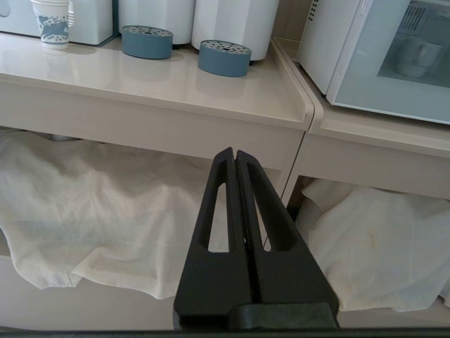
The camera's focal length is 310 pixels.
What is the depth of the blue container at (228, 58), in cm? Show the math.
Real size ≈ 11.3 cm
Edge pixels: (199, 53), (249, 63)
Size in the image = √((249 − 199)² + (63 − 53)²) = 51 px
Distance from the camera = focal length × real size / size in the image = 310 × 11.3 / 51 = 68.7 cm
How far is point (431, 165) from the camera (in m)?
0.547
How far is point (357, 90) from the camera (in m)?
0.567
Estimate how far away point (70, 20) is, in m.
0.683
